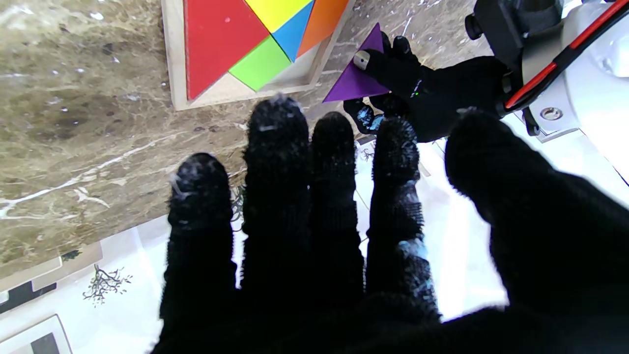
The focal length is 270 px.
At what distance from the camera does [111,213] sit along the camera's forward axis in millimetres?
368

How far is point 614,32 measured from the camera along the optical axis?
0.134 metres

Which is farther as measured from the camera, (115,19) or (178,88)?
(178,88)

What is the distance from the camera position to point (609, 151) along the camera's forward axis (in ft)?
2.510

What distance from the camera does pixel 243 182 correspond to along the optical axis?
0.497m

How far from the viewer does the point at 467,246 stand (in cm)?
60.9

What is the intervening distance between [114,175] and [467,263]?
2.172 ft

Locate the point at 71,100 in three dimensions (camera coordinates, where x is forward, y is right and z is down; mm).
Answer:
(203, -188, -56)

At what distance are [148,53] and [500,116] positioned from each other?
273 millimetres

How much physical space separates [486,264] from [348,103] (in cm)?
55.1

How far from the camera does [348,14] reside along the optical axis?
0.269 m

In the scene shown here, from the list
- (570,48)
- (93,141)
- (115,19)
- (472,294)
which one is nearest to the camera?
(570,48)

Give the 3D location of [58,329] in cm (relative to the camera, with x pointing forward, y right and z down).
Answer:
(35.8, -35.1, 21.2)

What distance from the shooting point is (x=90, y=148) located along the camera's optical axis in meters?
0.252

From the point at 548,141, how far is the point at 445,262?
552 millimetres

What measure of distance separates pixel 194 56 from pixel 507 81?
233mm

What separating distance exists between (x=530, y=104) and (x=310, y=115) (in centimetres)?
28.4

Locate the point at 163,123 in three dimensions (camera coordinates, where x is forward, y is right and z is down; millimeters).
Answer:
(272, -155, -52)

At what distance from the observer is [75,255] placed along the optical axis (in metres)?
0.404

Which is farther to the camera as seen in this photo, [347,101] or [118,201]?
[118,201]

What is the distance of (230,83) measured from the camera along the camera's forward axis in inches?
10.00

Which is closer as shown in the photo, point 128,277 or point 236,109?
point 236,109

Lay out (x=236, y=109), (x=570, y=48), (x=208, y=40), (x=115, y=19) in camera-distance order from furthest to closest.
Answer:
1. (x=236, y=109)
2. (x=208, y=40)
3. (x=115, y=19)
4. (x=570, y=48)
